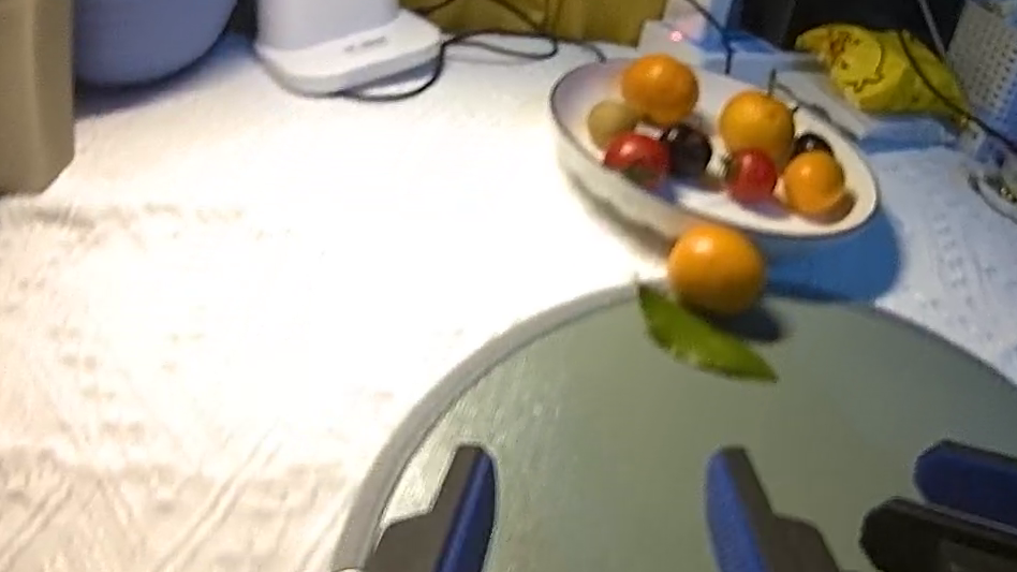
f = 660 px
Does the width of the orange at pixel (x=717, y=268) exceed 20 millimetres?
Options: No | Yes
Yes
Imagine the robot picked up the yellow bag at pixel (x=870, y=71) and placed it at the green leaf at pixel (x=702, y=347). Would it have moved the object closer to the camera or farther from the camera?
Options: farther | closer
closer
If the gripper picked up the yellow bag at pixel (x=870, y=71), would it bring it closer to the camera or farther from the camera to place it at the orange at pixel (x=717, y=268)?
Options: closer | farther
closer
